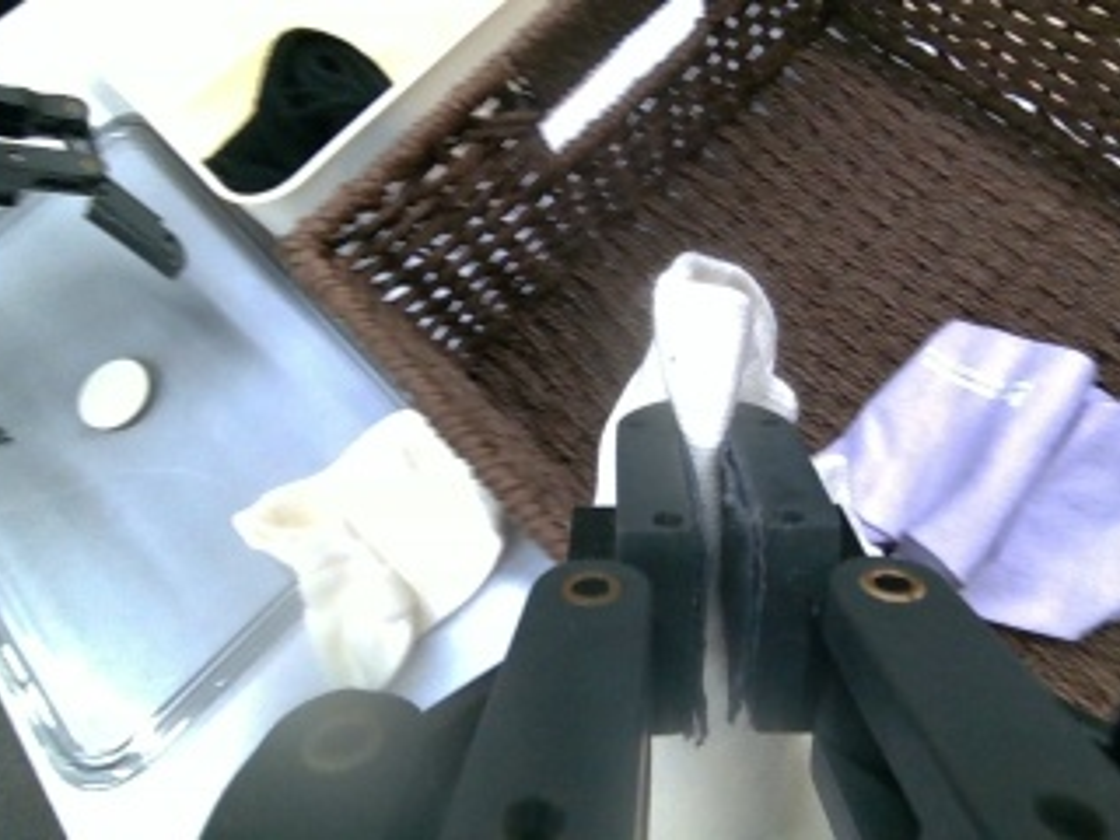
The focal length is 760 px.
Input: Pulling the wicker basket @ column 1072, row 173 toward the side edge of the photo it's closest to: left or right?
Output: right
Input: The wicker basket @ column 1072, row 173 should sit in the middle of the final image. Adding canvas is not allowed, only trimming: which side, left or right?
Output: left
